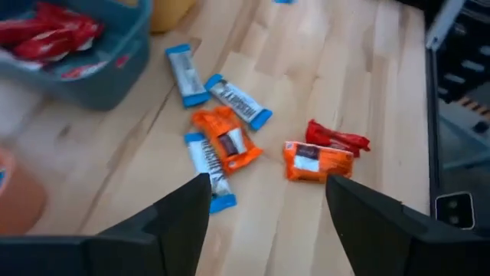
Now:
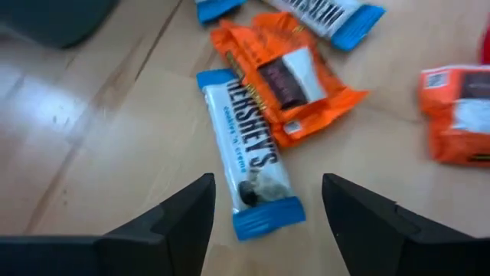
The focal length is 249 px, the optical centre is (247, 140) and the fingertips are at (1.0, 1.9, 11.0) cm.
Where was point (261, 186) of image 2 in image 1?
[218, 189]
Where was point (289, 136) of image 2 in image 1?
[230, 168]
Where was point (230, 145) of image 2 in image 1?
[204, 171]
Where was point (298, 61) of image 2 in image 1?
[235, 134]
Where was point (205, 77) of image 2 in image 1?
[189, 137]
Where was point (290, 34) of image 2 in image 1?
[231, 120]
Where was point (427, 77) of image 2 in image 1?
[287, 144]
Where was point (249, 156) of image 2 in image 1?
[212, 176]
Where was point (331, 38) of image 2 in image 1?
[250, 122]
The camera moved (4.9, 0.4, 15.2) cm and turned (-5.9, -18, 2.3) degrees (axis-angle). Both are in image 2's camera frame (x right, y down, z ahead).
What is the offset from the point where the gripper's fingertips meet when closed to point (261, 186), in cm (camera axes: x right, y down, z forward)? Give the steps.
In image 1: (218, 189)
Lens distortion: small
With the camera's turn undone = (218, 189) rotated by (5.9, 18, -2.3) degrees = (298, 163)
Disparity in x = 298 − 261 = 37 px
Pixels from centre = 298 − 247 = 51 px
Depth = (focal length × move right − pixels from centre × move ahead) / disparity = (249 × 4.9 − 51 × 15.2) / 37 = (1220.1 − 775.2) / 37 = 444.9 / 37 = 12.0 cm
Right of the camera = (x − centre x) × depth / focal length = (261 − 247) × 12.0 / 249 = 0.7 cm
Down from the camera = (y − centre y) × depth / focal length = (186 − 140) × 12.0 / 249 = 2.2 cm
From the fingertips = (right, down, depth) − fingertips = (0.7, 2.2, 12.0) − (1.0, 1.9, 11.0) = (-0.3, 0.3, 1.0) cm
Would closing now pinch that exact spot? maybe
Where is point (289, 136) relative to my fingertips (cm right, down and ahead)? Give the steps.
In image 1: (230, 168)
Lens distortion: small
With the camera's turn undone = (230, 168) rotated by (5.9, 18, -2.3) degrees = (310, 142)
Disparity in x = 310 − 289 = 21 px
Pixels from centre = 310 − 247 = 63 px
Depth = (focal length × move right − pixels from centre × move ahead) / disparity = (249 × 4.9 − 63 × 15.2) / 21 = (1220.1 − 957.6) / 21 = 262.5 / 21 = 12.5 cm
Right of the camera = (x − centre x) × depth / focal length = (289 − 247) × 12.5 / 249 = 2.1 cm
Down from the camera = (y − centre y) × depth / focal length = (136 − 140) × 12.5 / 249 = -0.2 cm
From the fingertips = (right, down, depth) − fingertips = (2.1, -0.2, 12.5) − (1.0, 1.9, 11.0) = (1.1, -2.1, 1.5) cm
Would closing now pinch that exact spot? no
